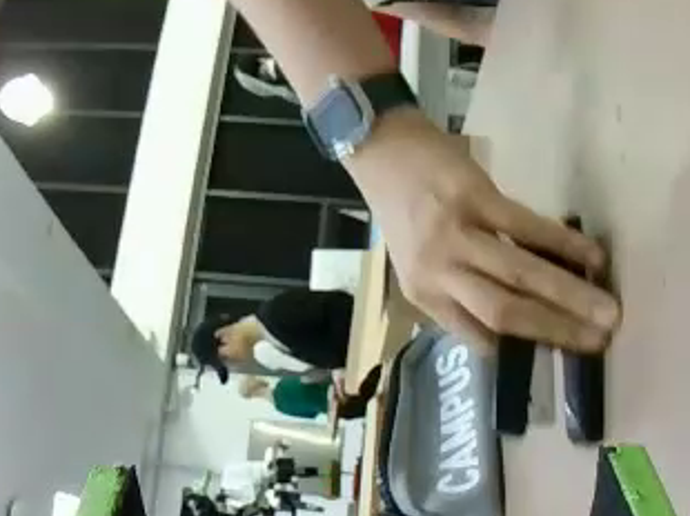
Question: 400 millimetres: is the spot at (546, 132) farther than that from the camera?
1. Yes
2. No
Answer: 1.

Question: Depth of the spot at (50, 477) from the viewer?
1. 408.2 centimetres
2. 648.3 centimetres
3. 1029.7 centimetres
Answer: 1.

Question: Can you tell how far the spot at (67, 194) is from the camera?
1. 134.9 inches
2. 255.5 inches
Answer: 2.

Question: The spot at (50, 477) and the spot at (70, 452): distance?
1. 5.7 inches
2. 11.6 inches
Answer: 2.

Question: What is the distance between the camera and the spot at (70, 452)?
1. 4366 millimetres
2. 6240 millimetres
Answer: 1.

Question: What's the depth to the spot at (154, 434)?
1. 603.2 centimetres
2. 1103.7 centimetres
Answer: 1.

